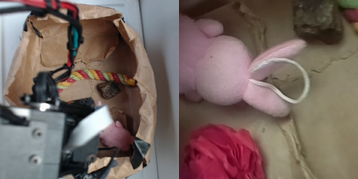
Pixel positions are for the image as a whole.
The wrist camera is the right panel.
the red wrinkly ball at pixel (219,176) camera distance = 6 inches
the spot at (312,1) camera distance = 7 inches
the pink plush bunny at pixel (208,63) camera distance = 6 inches
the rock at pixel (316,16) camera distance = 7 inches
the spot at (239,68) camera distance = 6 inches
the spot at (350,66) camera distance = 8 inches
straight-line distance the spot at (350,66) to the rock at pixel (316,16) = 2 inches
